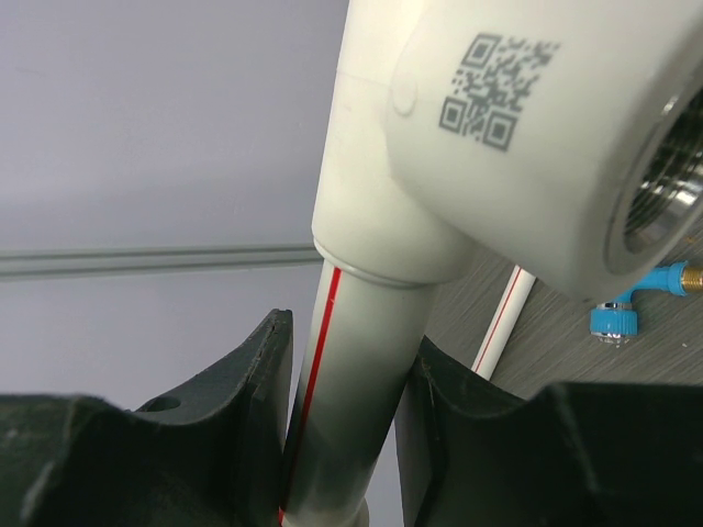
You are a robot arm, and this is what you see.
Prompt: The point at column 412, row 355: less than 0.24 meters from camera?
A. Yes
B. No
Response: A

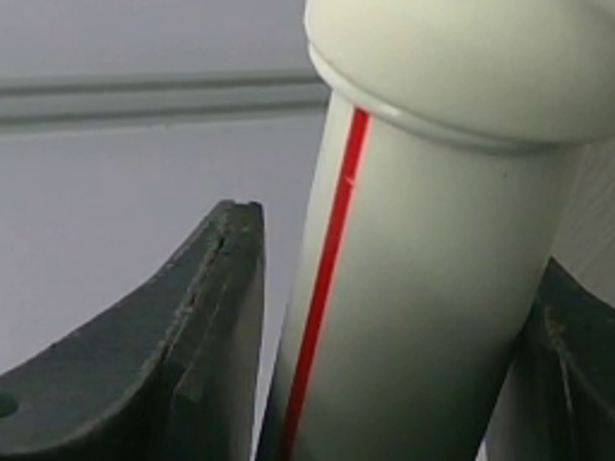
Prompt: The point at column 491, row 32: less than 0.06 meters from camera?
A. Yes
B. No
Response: B

